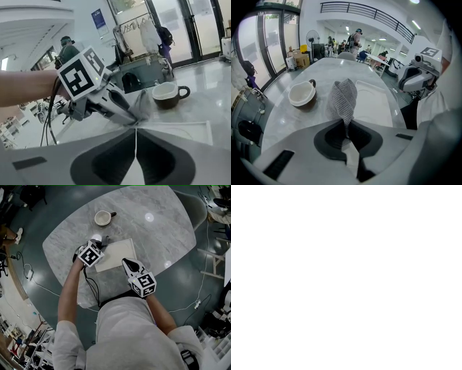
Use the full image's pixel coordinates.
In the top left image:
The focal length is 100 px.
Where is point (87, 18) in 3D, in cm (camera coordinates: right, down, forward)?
(-80.5, -188.1, 226.2)

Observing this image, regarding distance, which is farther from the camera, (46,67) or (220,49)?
(46,67)

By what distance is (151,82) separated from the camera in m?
2.079

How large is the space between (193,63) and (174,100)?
8.601 feet

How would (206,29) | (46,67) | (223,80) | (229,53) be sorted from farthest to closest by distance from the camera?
(46,67)
(206,29)
(229,53)
(223,80)

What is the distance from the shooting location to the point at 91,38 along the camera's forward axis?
2.520 meters

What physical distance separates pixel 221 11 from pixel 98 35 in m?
3.194

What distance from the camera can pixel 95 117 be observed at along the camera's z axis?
0.528 m

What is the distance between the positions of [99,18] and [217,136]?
9.393 ft

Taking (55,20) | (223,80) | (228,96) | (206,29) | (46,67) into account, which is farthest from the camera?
(46,67)

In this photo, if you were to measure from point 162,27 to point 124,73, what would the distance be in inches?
52.60

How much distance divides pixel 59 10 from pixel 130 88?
268.4 centimetres

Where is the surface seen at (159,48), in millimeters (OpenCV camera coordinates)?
(922, -928, 1903)

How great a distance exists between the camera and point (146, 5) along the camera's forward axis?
71.69 inches

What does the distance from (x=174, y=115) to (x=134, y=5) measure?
275.8 cm

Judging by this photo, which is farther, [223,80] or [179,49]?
[179,49]

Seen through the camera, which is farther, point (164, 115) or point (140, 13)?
point (140, 13)

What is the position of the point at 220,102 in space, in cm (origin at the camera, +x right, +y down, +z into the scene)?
(32.7, 4.5, 22.3)

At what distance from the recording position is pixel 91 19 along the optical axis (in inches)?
88.36

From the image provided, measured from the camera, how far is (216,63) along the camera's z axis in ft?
5.035

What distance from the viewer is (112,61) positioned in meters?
2.606

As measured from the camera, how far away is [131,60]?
2533 millimetres

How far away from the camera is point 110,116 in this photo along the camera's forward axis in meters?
0.219
